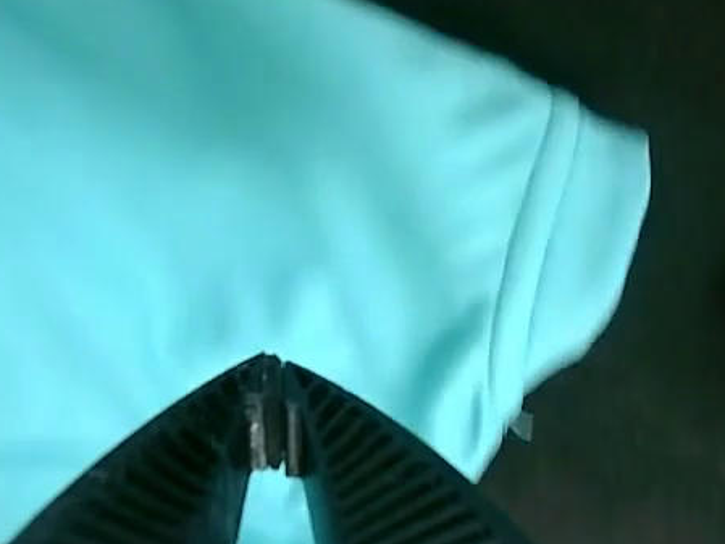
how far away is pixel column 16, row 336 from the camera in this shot 18.2cm
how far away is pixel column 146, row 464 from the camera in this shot 9.9cm
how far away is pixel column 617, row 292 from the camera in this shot 20.5cm
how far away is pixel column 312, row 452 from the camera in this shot 10.8cm
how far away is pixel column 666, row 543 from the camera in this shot 21.8cm
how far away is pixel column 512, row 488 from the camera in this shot 20.7cm
